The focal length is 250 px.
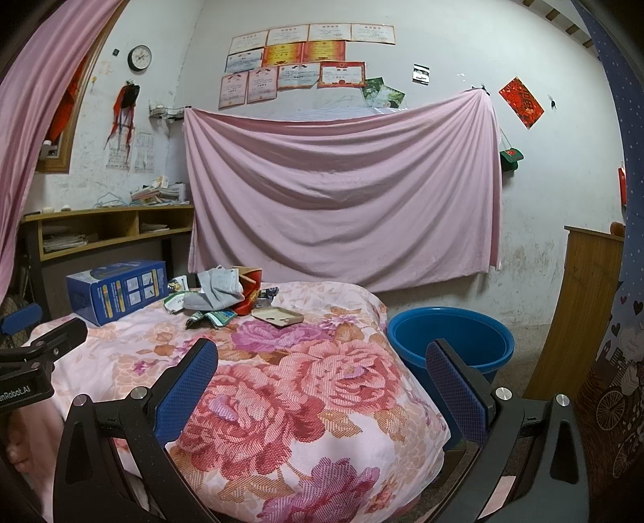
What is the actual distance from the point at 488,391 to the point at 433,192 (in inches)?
50.11

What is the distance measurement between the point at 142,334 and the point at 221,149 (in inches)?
49.19

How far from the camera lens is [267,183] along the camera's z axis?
123.2cm

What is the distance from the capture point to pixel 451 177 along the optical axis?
109.5 centimetres

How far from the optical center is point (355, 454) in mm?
133

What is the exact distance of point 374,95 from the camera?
1107mm

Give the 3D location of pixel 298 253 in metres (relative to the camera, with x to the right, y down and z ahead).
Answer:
(-0.103, -0.077, 1.260)

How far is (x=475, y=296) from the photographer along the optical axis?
1253 millimetres

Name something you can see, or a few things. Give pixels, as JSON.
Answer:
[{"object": "blue bucket", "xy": [453, 339]}, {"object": "wooden cabinet", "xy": [583, 305]}]

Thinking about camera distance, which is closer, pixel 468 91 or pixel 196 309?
pixel 196 309

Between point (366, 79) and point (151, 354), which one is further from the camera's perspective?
point (366, 79)

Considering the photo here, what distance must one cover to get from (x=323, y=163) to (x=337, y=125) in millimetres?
221

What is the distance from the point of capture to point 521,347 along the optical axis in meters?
1.013

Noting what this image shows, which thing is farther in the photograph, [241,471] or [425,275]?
[425,275]

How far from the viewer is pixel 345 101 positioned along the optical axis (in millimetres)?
1140

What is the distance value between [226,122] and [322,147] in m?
0.600

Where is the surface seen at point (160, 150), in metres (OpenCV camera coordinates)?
(-1.059, -0.791, 1.262)

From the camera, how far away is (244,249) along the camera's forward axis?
1269 mm
